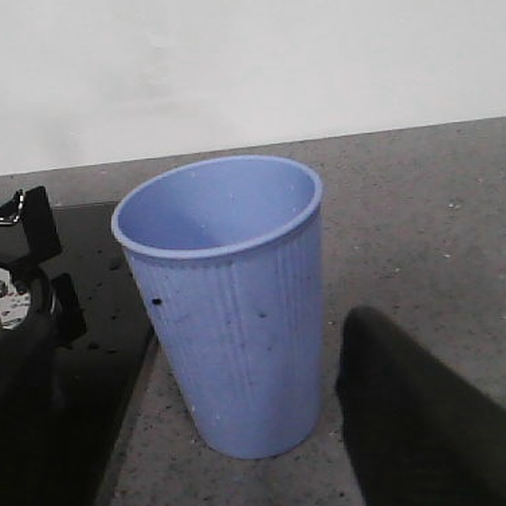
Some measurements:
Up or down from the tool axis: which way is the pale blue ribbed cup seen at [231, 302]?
Down.
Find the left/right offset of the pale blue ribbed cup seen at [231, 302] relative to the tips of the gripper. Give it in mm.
Right: 10 mm.
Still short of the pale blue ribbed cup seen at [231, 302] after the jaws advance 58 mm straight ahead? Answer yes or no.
Yes.
